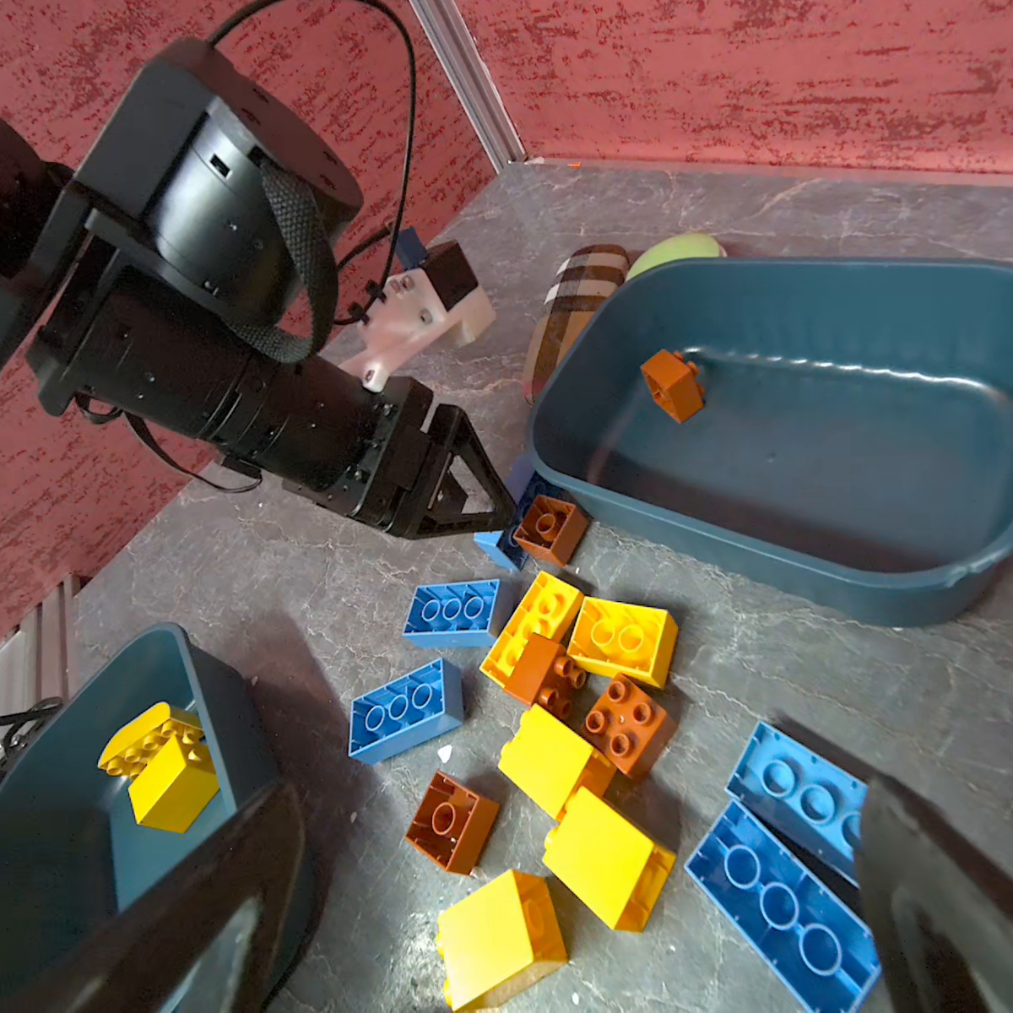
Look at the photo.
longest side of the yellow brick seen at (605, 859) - 0.047 metres.
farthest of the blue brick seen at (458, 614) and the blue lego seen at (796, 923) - The blue brick.
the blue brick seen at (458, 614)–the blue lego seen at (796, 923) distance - 0.214 metres.
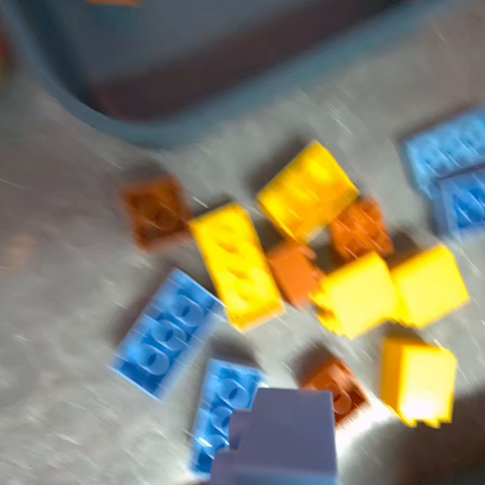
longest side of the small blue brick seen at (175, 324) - 0.064 metres.
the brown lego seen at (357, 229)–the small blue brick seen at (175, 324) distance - 0.122 metres.
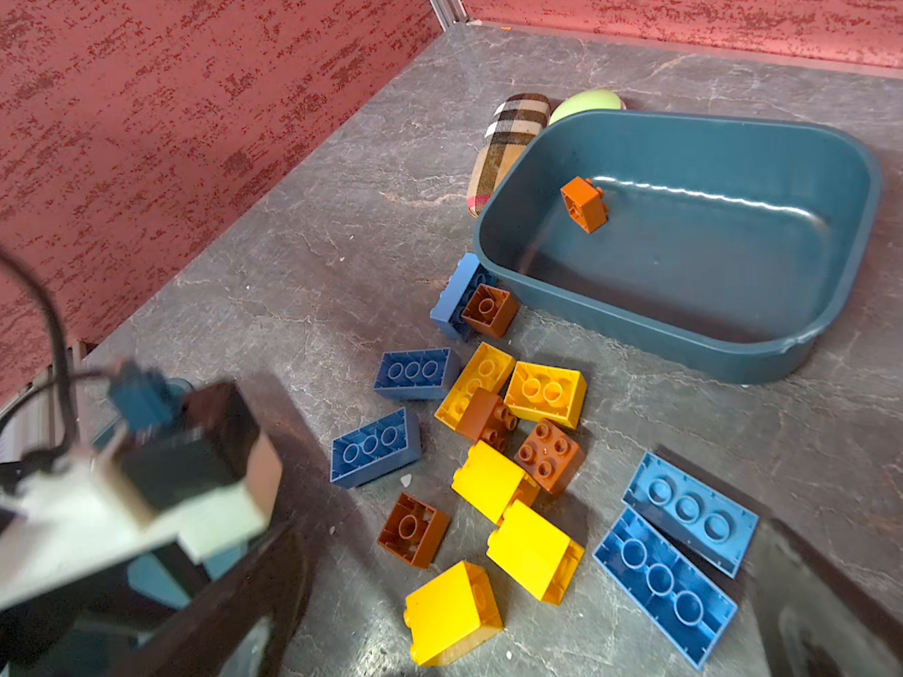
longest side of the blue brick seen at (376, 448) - 0.072 metres.
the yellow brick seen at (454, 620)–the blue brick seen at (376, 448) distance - 0.127 metres.
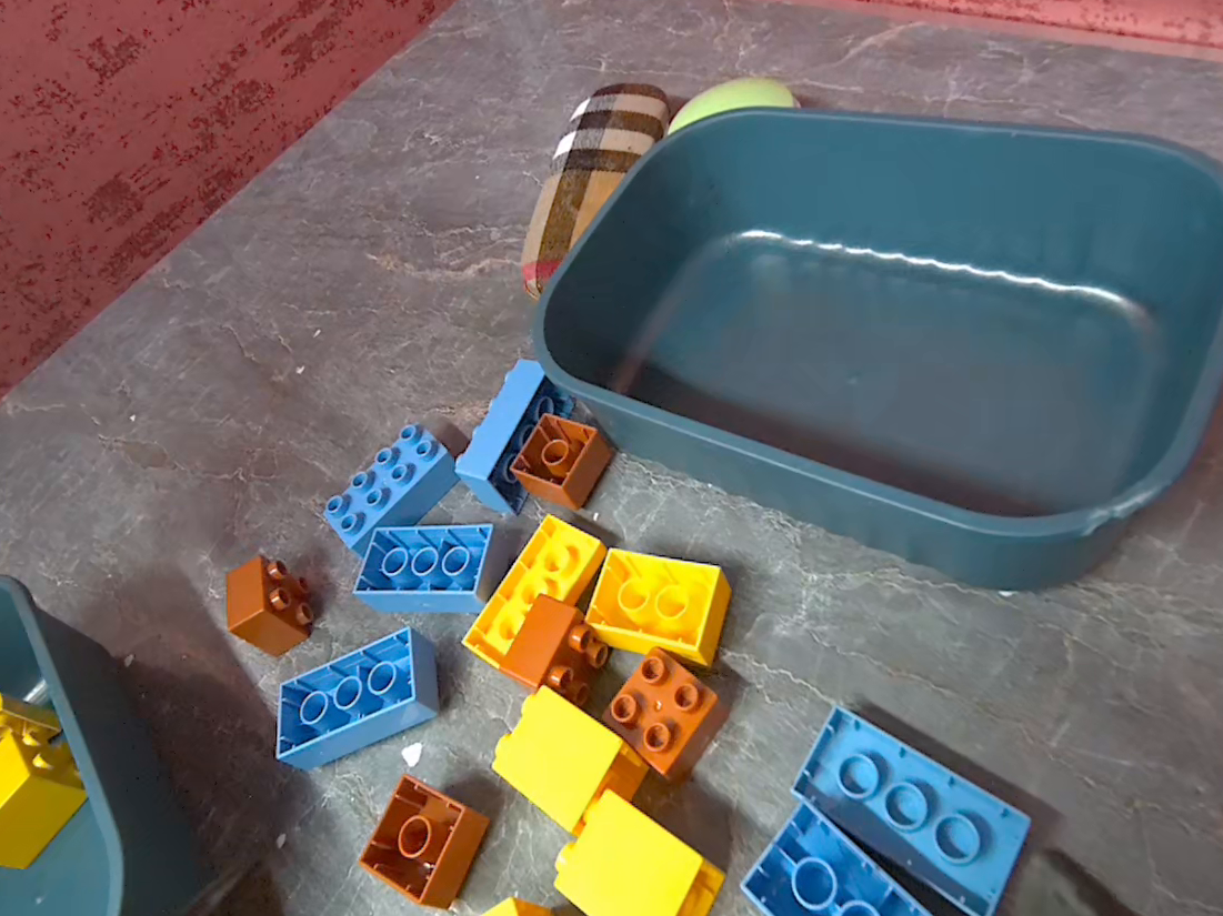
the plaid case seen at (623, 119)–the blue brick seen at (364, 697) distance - 0.326 metres.
